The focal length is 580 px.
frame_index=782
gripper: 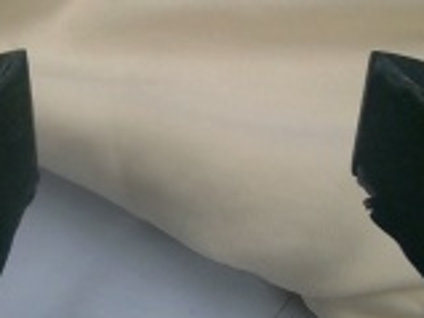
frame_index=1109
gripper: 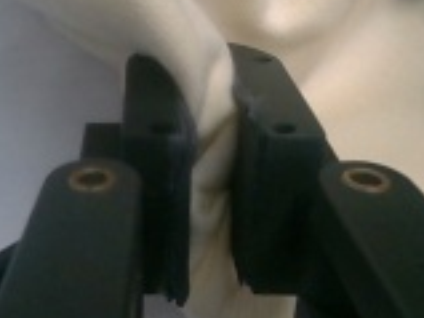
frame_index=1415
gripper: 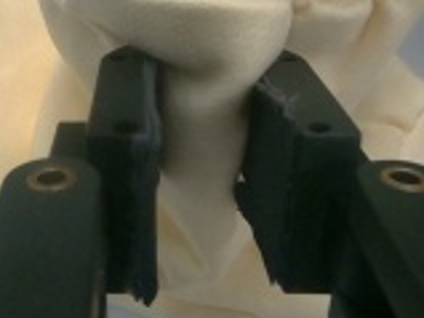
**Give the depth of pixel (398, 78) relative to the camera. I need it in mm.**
Approx. 187 mm.

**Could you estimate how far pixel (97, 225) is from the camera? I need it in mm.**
Approx. 68 mm.

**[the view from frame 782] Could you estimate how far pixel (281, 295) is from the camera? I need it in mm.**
Approx. 191 mm.

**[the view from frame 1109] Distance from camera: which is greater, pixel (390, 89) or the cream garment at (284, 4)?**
Pixel (390, 89).

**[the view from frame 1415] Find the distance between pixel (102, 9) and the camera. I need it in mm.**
Approx. 94 mm.

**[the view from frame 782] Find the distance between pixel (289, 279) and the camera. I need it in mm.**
Approx. 174 mm.

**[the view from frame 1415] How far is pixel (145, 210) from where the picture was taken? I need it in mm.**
Approx. 83 mm.

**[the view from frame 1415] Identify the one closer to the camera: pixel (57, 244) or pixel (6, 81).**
Pixel (57, 244).

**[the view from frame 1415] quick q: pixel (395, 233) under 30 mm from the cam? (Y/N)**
N.

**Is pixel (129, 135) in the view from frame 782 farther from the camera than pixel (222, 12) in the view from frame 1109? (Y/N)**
Y.

